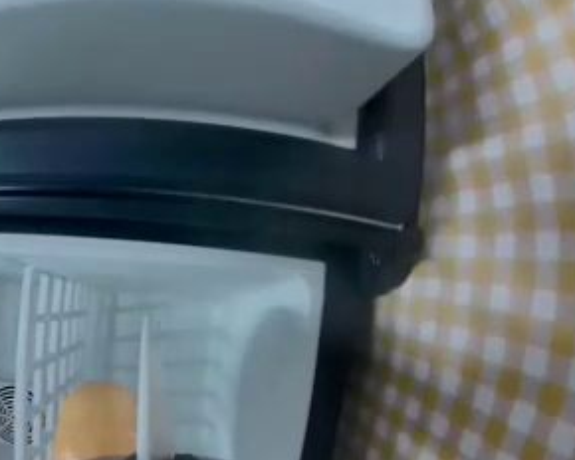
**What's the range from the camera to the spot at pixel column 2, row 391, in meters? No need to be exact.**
approximately 0.21 m

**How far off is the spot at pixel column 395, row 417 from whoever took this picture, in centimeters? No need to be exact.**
approximately 16 cm

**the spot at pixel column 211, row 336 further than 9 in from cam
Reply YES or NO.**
YES

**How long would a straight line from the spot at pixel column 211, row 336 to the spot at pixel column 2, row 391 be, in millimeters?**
approximately 276 mm

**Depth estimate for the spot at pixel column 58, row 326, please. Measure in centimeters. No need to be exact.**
approximately 18 cm

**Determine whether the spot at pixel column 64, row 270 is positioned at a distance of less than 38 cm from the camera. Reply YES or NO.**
YES

